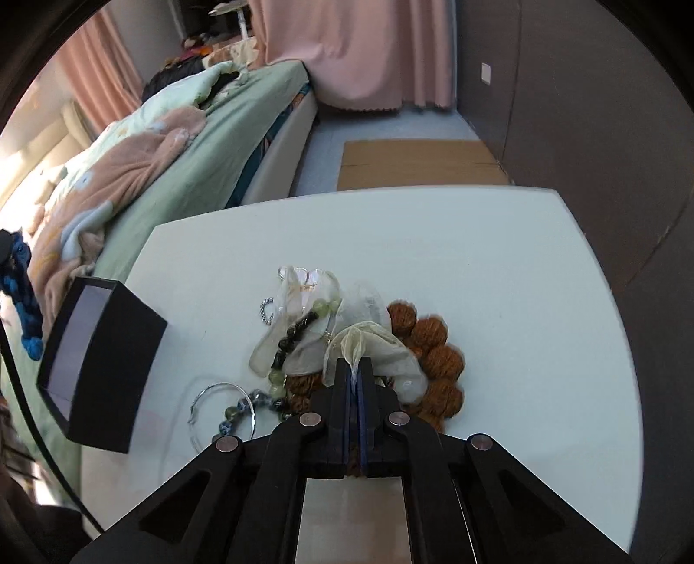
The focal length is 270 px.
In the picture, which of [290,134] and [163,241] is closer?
[163,241]

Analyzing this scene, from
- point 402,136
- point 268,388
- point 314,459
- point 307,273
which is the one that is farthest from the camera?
point 402,136

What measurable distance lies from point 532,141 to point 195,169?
0.913 m

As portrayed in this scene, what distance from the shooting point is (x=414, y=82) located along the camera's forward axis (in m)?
1.047

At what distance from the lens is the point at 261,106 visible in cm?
55.6

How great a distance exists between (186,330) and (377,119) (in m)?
1.474

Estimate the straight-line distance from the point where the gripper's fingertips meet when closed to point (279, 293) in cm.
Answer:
7.7

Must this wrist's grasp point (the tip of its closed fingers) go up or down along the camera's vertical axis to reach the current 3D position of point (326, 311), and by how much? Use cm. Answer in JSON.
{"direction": "up", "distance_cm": 3.0}

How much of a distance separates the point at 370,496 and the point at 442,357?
78 mm

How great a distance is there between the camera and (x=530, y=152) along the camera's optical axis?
0.626 meters

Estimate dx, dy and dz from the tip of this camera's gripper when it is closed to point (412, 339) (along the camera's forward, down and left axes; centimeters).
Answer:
(0.1, -1.6, -2.9)

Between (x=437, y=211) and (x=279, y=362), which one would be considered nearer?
(x=279, y=362)

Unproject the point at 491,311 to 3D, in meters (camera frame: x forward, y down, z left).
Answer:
(0.144, 0.008, -0.083)

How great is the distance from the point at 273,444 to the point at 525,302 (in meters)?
0.156

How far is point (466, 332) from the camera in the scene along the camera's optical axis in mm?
141

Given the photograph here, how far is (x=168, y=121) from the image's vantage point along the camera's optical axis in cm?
39.8

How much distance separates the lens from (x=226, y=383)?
0.145m

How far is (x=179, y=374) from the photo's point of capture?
152 millimetres

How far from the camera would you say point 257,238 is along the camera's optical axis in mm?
204

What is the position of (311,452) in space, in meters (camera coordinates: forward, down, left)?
(0.066, 0.044, 0.011)

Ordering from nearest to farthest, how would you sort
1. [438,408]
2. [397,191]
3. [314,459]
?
[314,459] < [438,408] < [397,191]

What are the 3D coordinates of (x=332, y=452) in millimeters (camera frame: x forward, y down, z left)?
(67, 43, 5)

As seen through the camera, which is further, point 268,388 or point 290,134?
point 290,134

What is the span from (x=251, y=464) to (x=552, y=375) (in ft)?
0.501

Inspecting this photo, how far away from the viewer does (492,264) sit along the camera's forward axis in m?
0.159

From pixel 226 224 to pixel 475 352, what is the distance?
226mm

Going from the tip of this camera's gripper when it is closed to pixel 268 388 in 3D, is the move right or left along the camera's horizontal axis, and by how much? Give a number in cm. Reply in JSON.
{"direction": "left", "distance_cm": 4.8}
